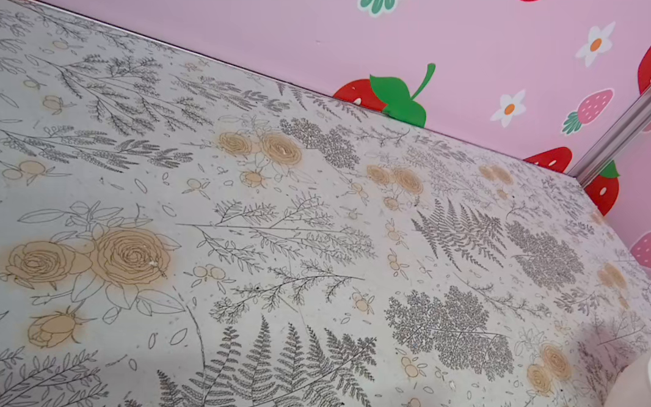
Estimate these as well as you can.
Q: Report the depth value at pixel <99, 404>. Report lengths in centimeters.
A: 20.9 centimeters.
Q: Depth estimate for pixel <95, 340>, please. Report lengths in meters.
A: 0.230 meters.
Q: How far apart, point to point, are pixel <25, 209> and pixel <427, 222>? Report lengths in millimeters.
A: 316 millimeters.
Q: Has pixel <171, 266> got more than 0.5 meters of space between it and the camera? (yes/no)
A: No.
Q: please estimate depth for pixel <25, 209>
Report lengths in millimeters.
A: 270 millimeters.
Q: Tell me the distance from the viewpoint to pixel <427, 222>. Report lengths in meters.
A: 0.426 meters.
